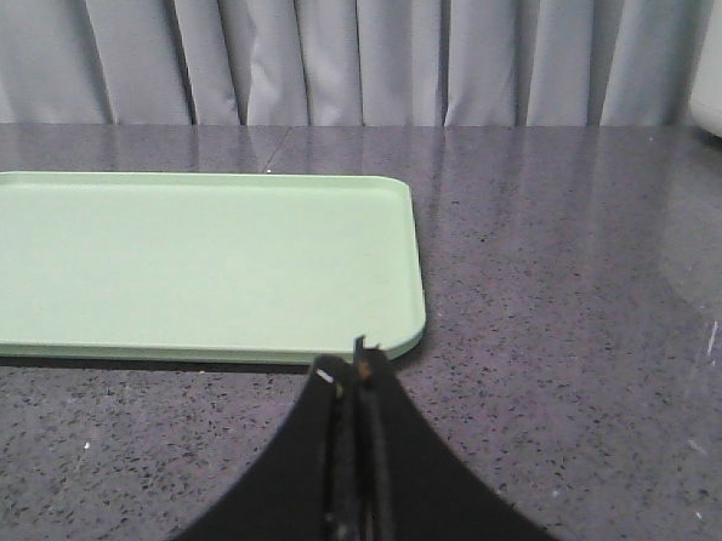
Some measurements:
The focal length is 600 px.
Ignoring sideways offset, the green tray @ (187, 263) is ahead of the fingertips along the approach axis by 25.5 cm.
With respect to the gripper tips, the lateral displacement of the green tray @ (187, 263) is 10.3 cm to the left.
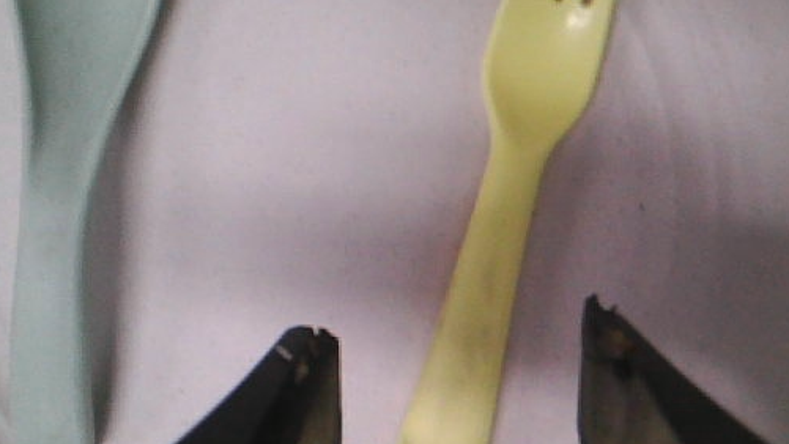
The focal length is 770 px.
Ignoring sideways offset, the fork @ (504, 219) is ahead of the fingertips along the approach axis by 6.0 cm.
With respect to the gripper tips, the lateral displacement of the fork @ (504, 219) is 1.1 cm to the right.
